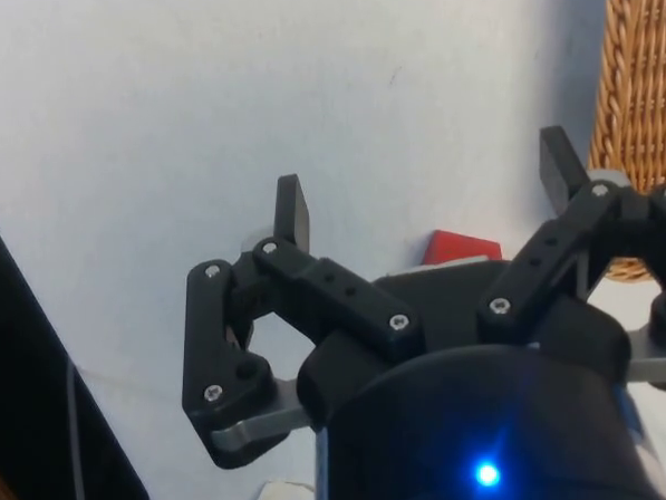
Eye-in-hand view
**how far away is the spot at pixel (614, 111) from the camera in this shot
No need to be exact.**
Approx. 0.34 m

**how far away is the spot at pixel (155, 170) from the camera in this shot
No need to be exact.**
Approx. 0.47 m

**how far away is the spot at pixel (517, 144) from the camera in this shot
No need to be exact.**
Approx. 0.43 m

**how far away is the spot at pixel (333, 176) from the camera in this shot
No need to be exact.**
Approx. 0.46 m

